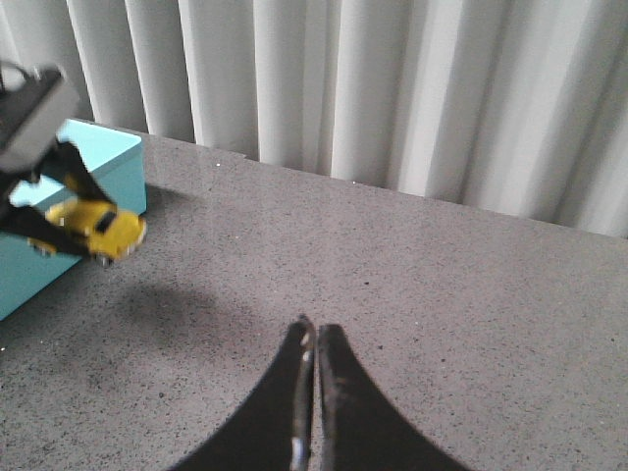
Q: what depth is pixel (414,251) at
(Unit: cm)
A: ~59.3cm
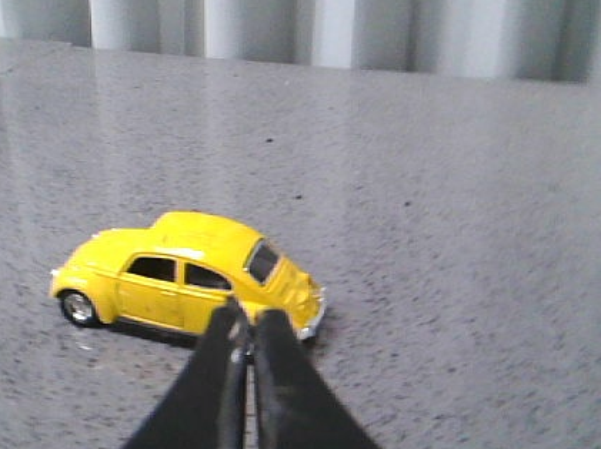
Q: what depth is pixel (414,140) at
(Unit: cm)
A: ~48.1cm
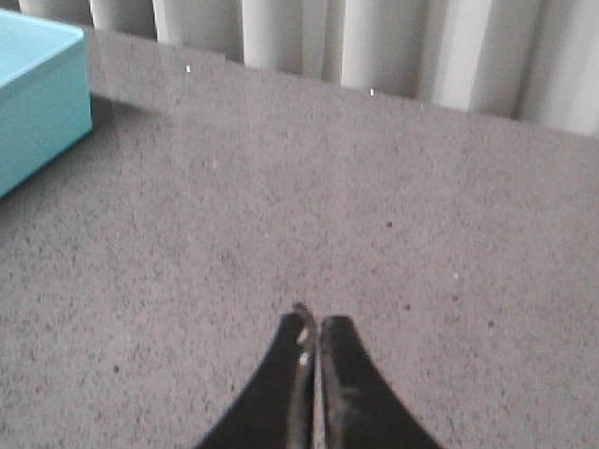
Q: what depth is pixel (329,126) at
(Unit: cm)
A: ~65.1cm
